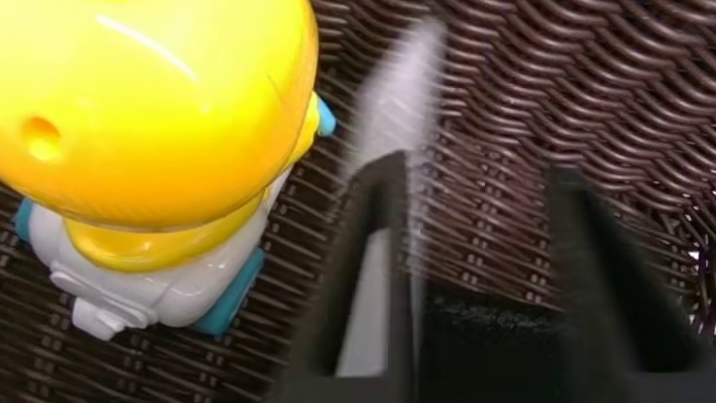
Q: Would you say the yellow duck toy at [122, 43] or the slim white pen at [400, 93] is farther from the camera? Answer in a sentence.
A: When the yellow duck toy at [122, 43] and the slim white pen at [400, 93] are compared by camera distance, the farther is the slim white pen.
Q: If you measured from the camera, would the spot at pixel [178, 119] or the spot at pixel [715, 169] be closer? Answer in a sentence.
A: Between the spot at pixel [178, 119] and the spot at pixel [715, 169], the one more in the foreground is the spot at pixel [178, 119].
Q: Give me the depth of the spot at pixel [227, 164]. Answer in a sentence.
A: The distance from the camera to the spot at pixel [227, 164] is 89 mm.
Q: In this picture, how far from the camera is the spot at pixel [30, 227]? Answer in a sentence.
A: The spot at pixel [30, 227] sits 157 mm from the camera.
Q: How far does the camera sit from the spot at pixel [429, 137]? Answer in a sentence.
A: Seen from the camera, the spot at pixel [429, 137] lies at a depth of 213 mm.
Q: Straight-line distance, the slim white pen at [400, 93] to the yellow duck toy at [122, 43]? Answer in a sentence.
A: Measured point to point, the slim white pen at [400, 93] and the yellow duck toy at [122, 43] are 135 mm apart.
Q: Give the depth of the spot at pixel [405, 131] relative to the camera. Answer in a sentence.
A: Looking through the camera, the spot at pixel [405, 131] is about 208 mm away.
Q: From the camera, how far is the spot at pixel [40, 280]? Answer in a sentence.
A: The spot at pixel [40, 280] has a depth from the camera of 189 mm.
